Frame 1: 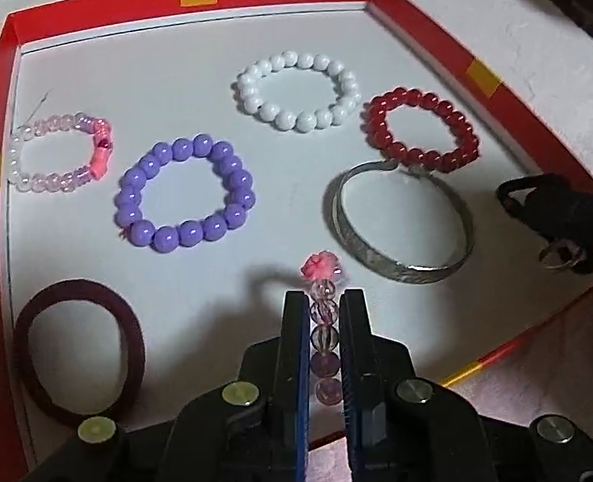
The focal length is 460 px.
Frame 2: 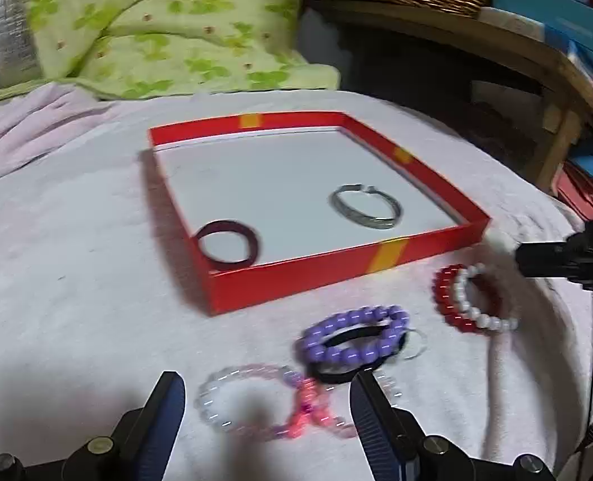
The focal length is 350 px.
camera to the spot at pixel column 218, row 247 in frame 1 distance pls 17.1 cm
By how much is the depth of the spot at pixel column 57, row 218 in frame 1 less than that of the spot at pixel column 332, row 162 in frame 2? 21.5 cm
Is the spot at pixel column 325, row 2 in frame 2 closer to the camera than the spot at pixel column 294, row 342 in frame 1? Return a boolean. false
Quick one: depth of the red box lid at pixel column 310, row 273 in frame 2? 21.4 cm
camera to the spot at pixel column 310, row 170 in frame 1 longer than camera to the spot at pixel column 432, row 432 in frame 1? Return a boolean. true
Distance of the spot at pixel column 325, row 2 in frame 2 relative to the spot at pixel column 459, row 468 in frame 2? 114.2 cm
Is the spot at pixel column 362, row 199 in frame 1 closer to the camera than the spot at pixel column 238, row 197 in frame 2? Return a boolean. true
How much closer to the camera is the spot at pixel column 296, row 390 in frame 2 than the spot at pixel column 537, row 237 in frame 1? 2.9 cm
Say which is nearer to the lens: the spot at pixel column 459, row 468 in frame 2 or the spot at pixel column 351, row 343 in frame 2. the spot at pixel column 459, row 468 in frame 2
